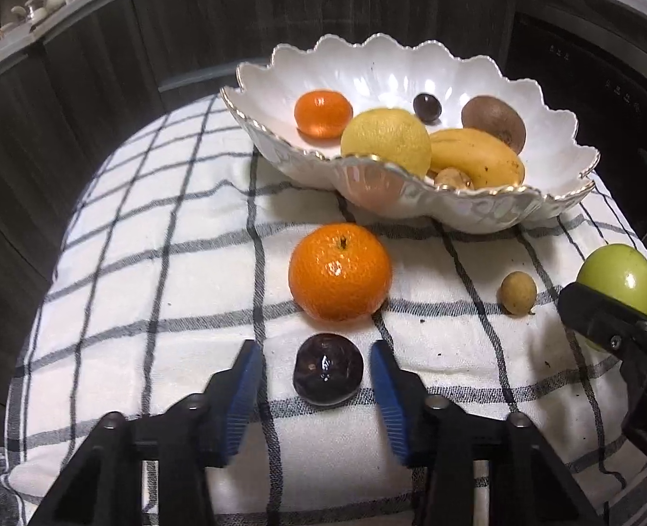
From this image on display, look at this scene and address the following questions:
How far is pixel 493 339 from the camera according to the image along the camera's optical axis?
0.13 m

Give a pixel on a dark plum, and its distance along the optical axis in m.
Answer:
(328, 369), 0.107 m

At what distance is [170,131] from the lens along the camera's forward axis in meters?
0.28

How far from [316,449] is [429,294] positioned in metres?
0.10

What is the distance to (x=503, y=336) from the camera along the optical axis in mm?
130

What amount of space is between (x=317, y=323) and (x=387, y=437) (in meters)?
0.06

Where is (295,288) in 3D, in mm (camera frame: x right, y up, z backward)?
(-12, -11, -125)

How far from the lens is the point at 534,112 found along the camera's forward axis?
19.7 cm

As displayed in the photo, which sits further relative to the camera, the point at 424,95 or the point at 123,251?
the point at 424,95

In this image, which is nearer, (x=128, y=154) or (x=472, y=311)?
(x=472, y=311)

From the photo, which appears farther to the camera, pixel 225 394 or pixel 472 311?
pixel 472 311

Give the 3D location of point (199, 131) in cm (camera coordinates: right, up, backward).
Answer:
(-12.9, 14.0, -26.6)

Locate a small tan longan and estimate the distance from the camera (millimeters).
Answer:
[518,292], 128 millimeters

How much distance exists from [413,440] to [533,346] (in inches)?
4.29

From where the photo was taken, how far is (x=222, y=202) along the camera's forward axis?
0.620ft

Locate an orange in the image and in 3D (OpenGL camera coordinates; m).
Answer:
(340,271), at (0.007, -0.003, -0.117)

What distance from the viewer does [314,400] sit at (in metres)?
0.11

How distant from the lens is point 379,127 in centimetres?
14.3

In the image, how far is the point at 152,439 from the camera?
0.06 m

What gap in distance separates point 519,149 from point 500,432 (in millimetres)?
211
